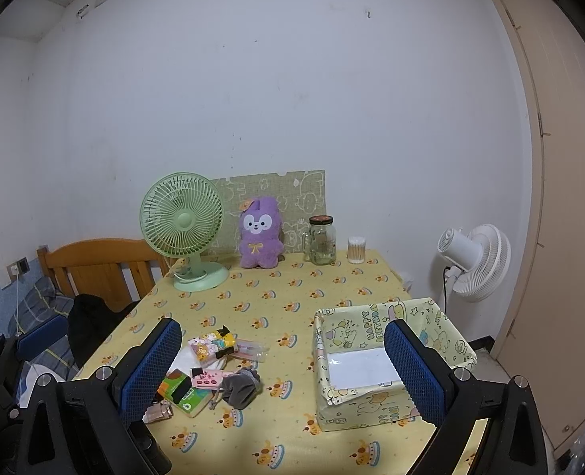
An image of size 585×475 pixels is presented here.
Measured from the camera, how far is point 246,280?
679 mm

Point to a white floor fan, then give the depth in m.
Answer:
(474, 262), 0.661 m

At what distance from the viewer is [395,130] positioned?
73.3 cm

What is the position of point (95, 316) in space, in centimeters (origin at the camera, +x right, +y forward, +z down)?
(-76.5, 68.8, 29.6)

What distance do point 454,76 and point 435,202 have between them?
53.8 centimetres

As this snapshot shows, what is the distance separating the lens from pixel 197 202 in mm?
551

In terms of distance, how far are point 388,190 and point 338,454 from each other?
77.6 centimetres

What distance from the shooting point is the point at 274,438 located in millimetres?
231

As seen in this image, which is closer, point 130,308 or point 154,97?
point 154,97

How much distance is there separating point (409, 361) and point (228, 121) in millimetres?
814

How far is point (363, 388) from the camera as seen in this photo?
205 millimetres

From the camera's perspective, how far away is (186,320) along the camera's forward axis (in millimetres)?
498

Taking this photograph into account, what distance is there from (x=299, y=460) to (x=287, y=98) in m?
0.871

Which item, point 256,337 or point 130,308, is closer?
point 256,337

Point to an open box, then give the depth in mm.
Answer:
(364, 411), 216 mm

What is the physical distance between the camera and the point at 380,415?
0.222m

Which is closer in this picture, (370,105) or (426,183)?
(370,105)

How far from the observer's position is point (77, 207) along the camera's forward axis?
0.777 meters

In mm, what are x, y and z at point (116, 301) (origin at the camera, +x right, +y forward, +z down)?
(-804, 890, 284)
